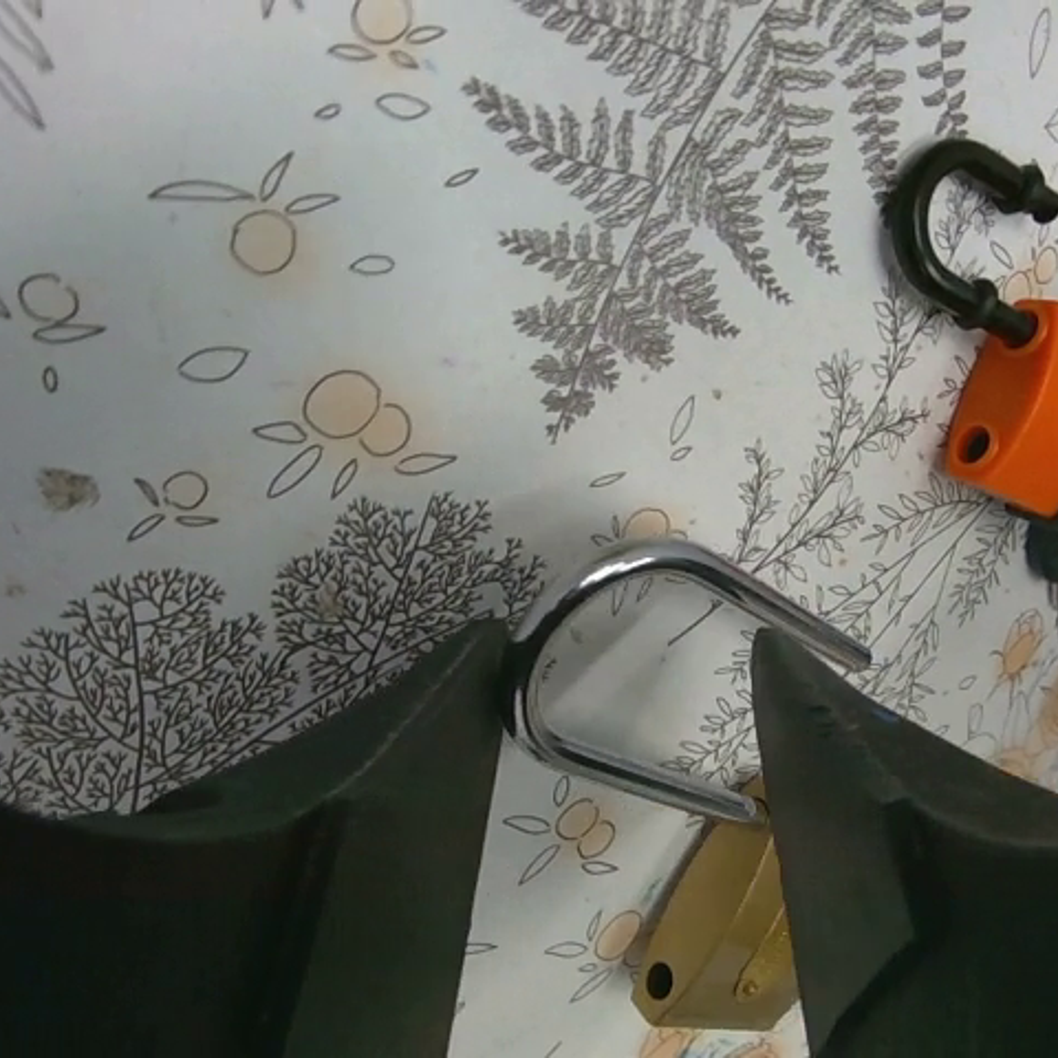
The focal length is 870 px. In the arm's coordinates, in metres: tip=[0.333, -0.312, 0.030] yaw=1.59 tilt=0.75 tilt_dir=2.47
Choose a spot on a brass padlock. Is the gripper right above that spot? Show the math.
Brass padlock: at (717, 970)
Going straight down, the gripper lands at: (588, 614)
Gap right in the picture ≈ 0.021 m
Gap up in the picture ≈ -0.081 m
Picture right, in the arm's axes = (cos(yaw), sin(yaw)) = (cos(1.59), sin(1.59)) = (-0.019, 1.000)
Picture up, in the arm's axes = (-sin(yaw), cos(yaw)) = (-1.000, -0.019)
Move = gap right * picture right + gap up * picture up = 0.021 * (-0.019, 1.000) + (-0.081) * (-1.000, -0.019) = (0.081, 0.023) m
Target = tip + move = (0.333, -0.312) + (0.081, 0.023) = (0.414, -0.289) m
Length of the move = sqrt(0.081^2 + 0.023^2) = 0.084 m
Lined up (within 0.02 m)? 0.084 >= 0.02, so no
